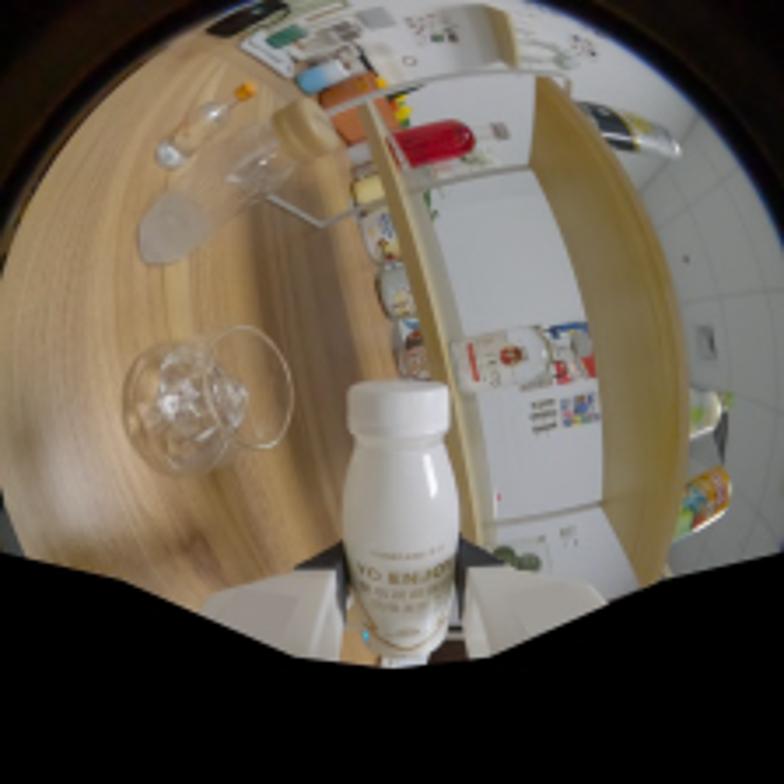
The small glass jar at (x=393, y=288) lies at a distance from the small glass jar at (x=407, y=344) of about 4.5 inches.
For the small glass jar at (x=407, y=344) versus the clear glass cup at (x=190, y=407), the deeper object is the small glass jar.
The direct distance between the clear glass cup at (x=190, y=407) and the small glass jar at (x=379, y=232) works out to 21.5 inches.
